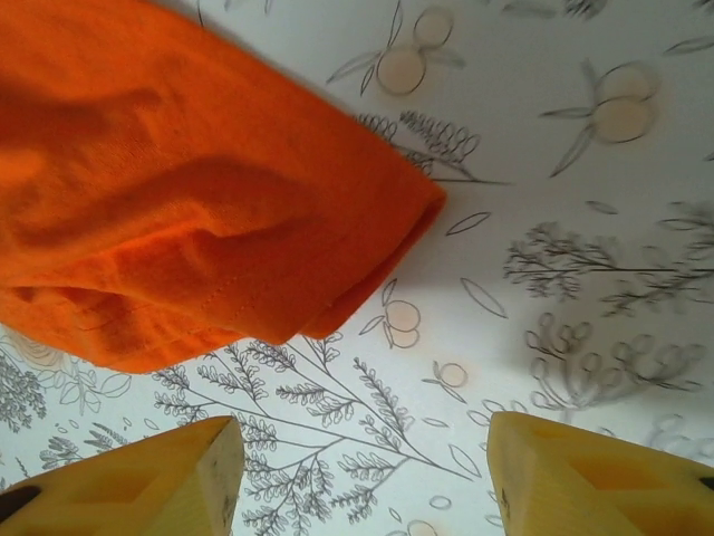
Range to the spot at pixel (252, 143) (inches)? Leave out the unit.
4.5
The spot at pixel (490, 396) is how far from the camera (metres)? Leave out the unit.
0.112
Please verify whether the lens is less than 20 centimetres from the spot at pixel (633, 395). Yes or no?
Yes
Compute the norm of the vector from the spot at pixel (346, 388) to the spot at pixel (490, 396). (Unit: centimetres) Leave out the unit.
4.1
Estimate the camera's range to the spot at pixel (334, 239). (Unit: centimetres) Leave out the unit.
11.0
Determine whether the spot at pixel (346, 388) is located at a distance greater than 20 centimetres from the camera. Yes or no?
No
